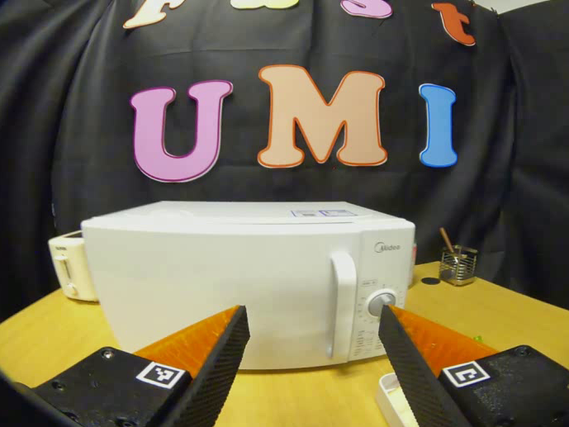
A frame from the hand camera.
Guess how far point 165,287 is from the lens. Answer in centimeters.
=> 26.0 centimeters
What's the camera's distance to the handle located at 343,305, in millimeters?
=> 263 millimeters
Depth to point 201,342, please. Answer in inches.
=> 4.1 inches
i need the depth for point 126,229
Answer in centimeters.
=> 24.5 centimeters
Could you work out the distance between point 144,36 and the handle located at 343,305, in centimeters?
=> 97.4 centimeters
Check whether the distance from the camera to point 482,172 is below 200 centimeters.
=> yes
